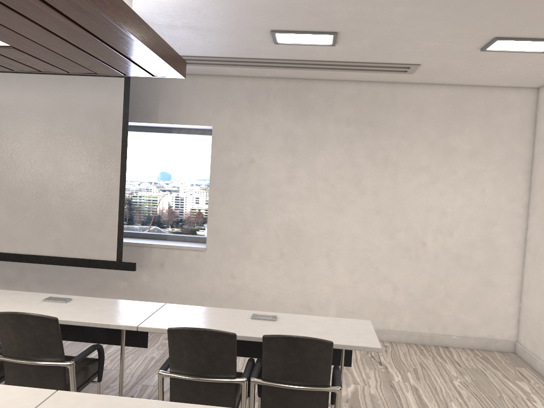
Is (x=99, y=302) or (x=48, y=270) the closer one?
(x=99, y=302)

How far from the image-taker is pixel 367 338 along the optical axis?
2.98 m

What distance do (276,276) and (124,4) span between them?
371 centimetres

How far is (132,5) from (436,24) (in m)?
2.14

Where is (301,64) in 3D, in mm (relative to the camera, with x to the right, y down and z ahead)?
(294, -1393, 4699)

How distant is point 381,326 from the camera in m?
5.39

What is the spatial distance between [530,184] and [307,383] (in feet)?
12.8

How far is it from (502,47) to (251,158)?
277cm

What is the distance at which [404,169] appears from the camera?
5.30 metres

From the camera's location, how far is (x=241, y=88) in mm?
5427

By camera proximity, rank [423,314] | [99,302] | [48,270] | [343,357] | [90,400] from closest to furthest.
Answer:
[90,400], [343,357], [99,302], [423,314], [48,270]

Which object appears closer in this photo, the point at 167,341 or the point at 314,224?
the point at 167,341

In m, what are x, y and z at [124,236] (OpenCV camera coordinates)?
(-1.88, 0.41, 6.01)

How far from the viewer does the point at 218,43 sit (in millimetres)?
4157

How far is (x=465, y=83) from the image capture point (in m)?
5.10

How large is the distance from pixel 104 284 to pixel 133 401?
156 inches

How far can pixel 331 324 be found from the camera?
3.24m

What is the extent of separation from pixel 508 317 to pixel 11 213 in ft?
18.3

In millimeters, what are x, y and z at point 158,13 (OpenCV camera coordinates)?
(-843, -1411, 3486)

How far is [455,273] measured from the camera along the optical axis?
5.30 m

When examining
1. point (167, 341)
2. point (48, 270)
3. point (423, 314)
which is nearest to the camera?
point (167, 341)

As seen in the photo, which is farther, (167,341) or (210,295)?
(210,295)

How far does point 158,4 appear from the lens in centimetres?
330
